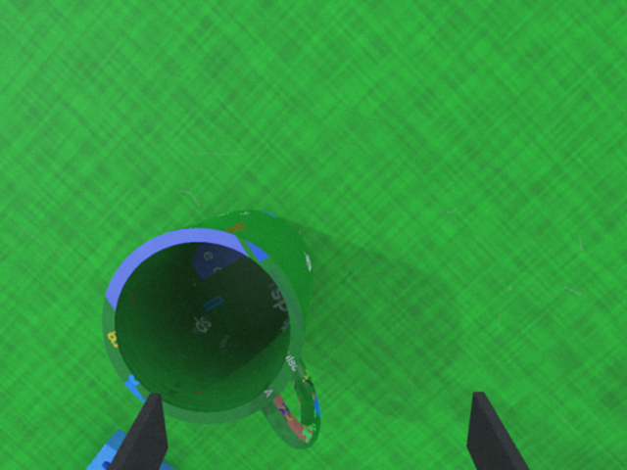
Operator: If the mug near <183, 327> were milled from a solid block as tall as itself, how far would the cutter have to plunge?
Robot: 8 centimeters
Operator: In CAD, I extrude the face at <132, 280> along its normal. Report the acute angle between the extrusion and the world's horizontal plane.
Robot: 0°
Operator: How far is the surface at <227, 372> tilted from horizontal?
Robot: 90°
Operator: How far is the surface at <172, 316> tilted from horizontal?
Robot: 90°
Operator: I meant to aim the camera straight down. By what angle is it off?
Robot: 9°
